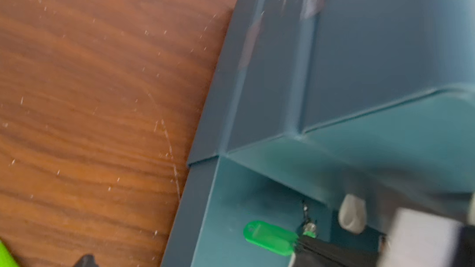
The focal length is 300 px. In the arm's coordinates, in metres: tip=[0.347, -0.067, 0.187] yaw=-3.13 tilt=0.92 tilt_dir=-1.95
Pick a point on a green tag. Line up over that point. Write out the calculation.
Green tag: pixel (262, 233)
Going straight down, the gripper lands at: (98, 232)
Offset right in the picture ≈ 0.128 m
Offset up in the picture ≈ -0.002 m
Picture right, in the arm's axes = (cos(yaw), sin(yaw)) = (cos(-3.13), sin(-3.13)) = (-1.000, -0.012)
Picture up, in the arm's axes = (-sin(yaw), cos(yaw)) = (0.012, -1.000)
Move = offset right × picture right + offset up × picture up = 0.128 × (-1.000, -0.012) + (-0.002) × (0.012, -1.000) = (-0.128, 0.000) m
Goal = tip + move = (0.347, -0.067) + (-0.128, 0.000) = (0.219, -0.067) m
Distance to move = √((-0.128)² + 0.000²) = 0.128 m
Lined up before moving (within 0.02 m)? 0.128 ≥ 0.02, so no
